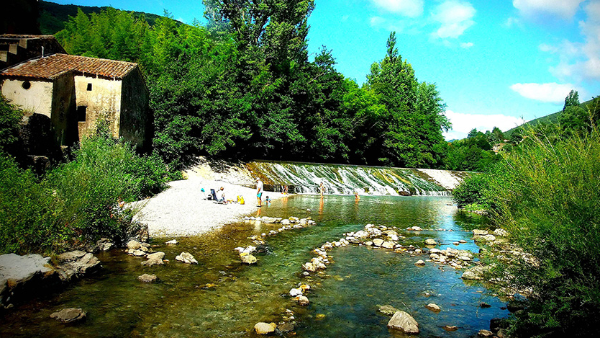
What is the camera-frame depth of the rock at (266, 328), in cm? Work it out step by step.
Edge pixels: (254, 328), (276, 328)
True span across the line of sight ~ 31.9 cm
Span in the image = 276 - 254 = 22 px
Focal length ~ 540 px
Distance = focal length * true span / span in the image = 540 * 31.9 / 22 = 783.0 cm
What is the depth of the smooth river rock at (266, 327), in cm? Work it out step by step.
Edge pixels: (254, 327), (275, 328)
True span across the line of sight ~ 31.5 cm
Span in the image = sqrt((275 - 254)**2 + (328 - 327)**2) = 21 px
Distance = focal length * true span / span in the image = 540 * 31.5 / 21 = 810.0 cm
